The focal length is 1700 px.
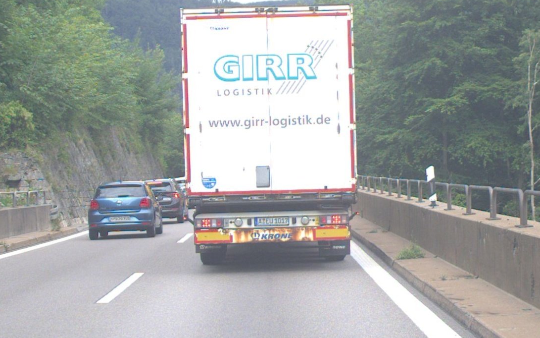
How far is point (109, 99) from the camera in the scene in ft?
230

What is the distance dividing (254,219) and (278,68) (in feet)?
7.28

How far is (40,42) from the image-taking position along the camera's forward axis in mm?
57115

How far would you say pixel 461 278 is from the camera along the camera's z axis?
20.8m

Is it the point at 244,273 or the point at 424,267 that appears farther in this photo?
the point at 244,273

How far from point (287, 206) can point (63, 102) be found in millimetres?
30294

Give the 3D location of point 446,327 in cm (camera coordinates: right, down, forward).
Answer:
(168, 150, 1613)

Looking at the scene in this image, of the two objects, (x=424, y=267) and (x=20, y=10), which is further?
(x=20, y=10)

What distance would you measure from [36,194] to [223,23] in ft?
79.3

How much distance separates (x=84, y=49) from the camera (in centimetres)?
6506

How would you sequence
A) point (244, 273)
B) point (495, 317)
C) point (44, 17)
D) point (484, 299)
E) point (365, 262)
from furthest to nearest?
1. point (44, 17)
2. point (365, 262)
3. point (244, 273)
4. point (484, 299)
5. point (495, 317)

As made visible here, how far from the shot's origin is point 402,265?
85.8ft

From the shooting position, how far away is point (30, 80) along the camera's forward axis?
56333mm

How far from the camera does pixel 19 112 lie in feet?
182

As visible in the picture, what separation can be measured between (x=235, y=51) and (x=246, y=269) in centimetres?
359

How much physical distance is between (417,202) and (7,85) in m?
28.2

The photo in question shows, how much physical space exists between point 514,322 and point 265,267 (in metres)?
11.6

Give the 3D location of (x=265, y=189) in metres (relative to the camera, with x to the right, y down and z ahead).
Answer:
(-0.06, 0.29, 24.52)

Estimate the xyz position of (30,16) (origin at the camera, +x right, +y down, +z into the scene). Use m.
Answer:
(-8.03, -5.09, 57.01)

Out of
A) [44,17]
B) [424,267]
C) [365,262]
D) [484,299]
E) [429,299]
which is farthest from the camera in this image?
[44,17]

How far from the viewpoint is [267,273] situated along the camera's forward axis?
82.0 feet

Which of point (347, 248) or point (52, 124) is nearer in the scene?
point (347, 248)

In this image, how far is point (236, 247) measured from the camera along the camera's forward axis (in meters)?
27.0
